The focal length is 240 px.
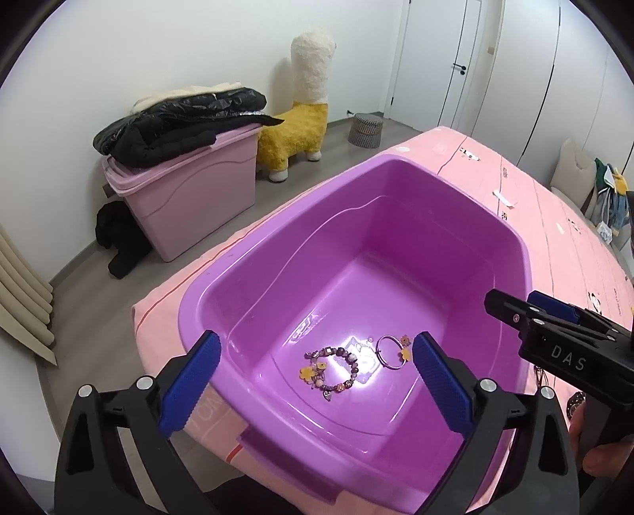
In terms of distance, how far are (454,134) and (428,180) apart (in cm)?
120.3

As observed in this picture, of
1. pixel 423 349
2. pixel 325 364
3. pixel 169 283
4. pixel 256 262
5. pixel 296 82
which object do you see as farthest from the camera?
pixel 296 82

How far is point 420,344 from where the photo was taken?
9.8 cm

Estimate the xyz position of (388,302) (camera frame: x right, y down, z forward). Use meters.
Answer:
(0.114, 0.061, 0.377)

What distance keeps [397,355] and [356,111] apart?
8.769 feet

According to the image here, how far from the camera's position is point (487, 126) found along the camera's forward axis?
4.822 feet

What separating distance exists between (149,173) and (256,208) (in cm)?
66.0

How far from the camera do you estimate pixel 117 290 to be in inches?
33.22

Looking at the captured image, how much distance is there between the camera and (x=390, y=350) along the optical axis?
32.5 centimetres

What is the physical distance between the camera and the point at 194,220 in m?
0.954

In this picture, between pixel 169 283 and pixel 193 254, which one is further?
pixel 193 254

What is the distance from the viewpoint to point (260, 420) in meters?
0.100

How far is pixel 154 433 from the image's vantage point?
0.042 meters

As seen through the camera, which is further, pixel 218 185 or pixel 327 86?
pixel 327 86

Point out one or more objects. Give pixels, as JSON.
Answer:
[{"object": "beaded bracelet", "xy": [331, 368]}]

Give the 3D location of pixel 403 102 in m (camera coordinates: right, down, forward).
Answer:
(1.045, -1.963, 2.315)

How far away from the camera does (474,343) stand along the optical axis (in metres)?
0.241

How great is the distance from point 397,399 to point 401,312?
14.1 centimetres
